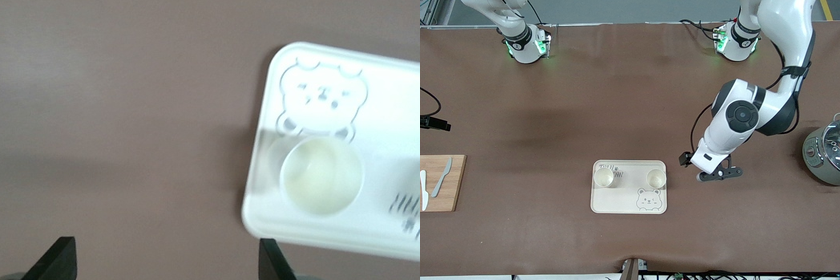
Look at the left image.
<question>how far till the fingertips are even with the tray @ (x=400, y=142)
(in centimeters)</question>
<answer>20</answer>
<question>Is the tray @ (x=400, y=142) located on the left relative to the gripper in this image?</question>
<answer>No.</answer>
